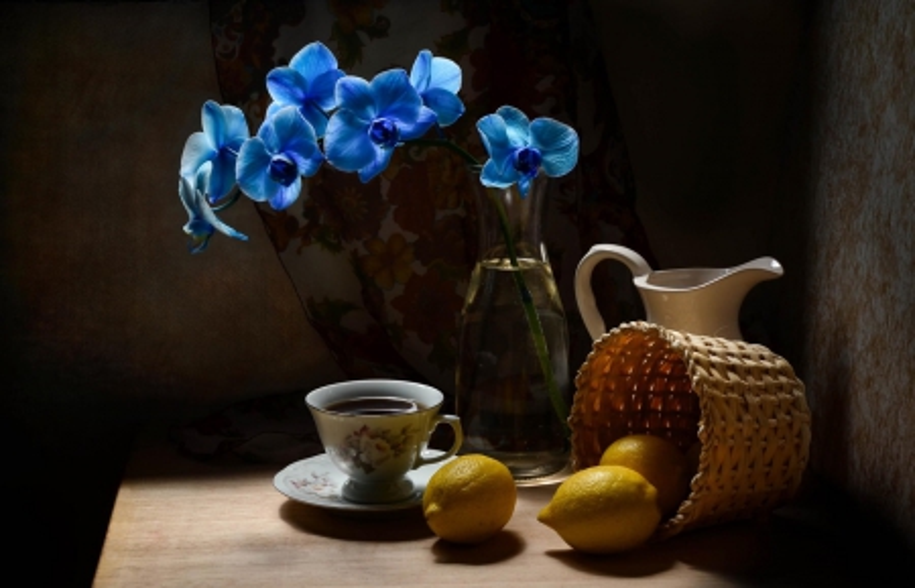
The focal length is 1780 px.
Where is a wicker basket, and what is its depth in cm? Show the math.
Position in the image: (700, 412)
Opposite edges: (584, 363), (806, 464)
Apparent span = sqrt((806 - 584)**2 + (464 - 363)**2) = 244 px
Physical span ~ 17.9 cm
Distance = focal length * physical span / apparent span = 1780 * 17.9 / 244 = 130.6 cm
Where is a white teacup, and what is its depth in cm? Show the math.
Position in the image: (379, 434)
Opposite edges: (316, 422), (458, 448)
Apparent span = sqrt((458 - 316)**2 + (448 - 422)**2) = 144 px
Physical span ~ 10.8 cm
Distance = focal length * physical span / apparent span = 1780 * 10.8 / 144 = 133.5 cm
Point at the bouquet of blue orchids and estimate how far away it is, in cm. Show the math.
Position in the image: (354, 141)
Opposite edges: (184, 149), (574, 133)
Apparent span = sqrt((574 - 184)**2 + (149 - 133)**2) = 390 px
Physical span ~ 28.1 cm
Distance = focal length * physical span / apparent span = 1780 * 28.1 / 390 = 128.3 cm
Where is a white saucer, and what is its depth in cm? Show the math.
Position in the image: (330, 483)
Opposite edges: (273, 483), (423, 487)
Apparent span = sqrt((423 - 273)**2 + (487 - 483)**2) = 150 px
Physical span ~ 11.7 cm
Distance = focal length * physical span / apparent span = 1780 * 11.7 / 150 = 138.8 cm
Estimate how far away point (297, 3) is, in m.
1.592
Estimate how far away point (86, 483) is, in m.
1.648
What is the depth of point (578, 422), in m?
1.398
